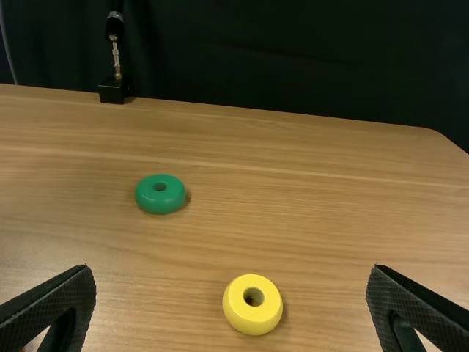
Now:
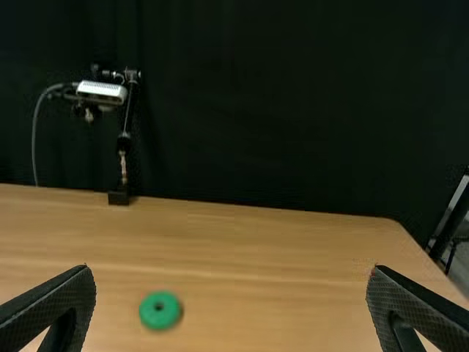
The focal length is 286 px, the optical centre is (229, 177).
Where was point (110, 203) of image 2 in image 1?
[102, 101]
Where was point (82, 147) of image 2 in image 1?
[68, 44]
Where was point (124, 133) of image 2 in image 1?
[114, 13]
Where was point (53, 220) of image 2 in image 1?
[35, 113]
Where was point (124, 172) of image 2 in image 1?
[117, 65]
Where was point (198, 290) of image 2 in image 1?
[207, 180]
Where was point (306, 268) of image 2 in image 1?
[331, 165]
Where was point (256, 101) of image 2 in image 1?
out of view
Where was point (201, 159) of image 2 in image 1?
[207, 60]
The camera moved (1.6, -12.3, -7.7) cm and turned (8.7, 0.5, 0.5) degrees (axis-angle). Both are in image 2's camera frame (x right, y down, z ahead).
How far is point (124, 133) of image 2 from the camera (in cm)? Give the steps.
In image 1: (114, 13)
Lens distortion: small
Corrected for the turn = (114, 13) rotated by (-8.7, -0.5, -0.5) degrees = (118, 67)
Shift in y = 67 − 133 = -66 px
Pixels from centre = 67 − 177 = -110 px
Depth = (focal length × move down − pixels from centre × move ahead) ÷ shift = (286 × (-12.3) − (-110) × (-7.7)) ÷ (-66) = (-3517.8 − 847) ÷ (-66) = -4364.8 ÷ (-66) = 66.1 cm
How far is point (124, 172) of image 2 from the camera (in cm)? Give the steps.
In image 1: (117, 65)
Lens distortion: small
Corrected for the turn = (117, 65) rotated by (-8.7, -0.5, -0.5) degrees = (119, 113)
Shift in y = 113 − 172 = -59 px
Pixels from centre = 113 − 177 = -64 px
Depth = (focal length × move down − pixels from centre × move ahead) ÷ shift = (286 × (-12.3) − (-64) × (-7.7)) ÷ (-59) = (-3517.8 − 492.8) ÷ (-59) = -4010.6 ÷ (-59) = 68.0 cm
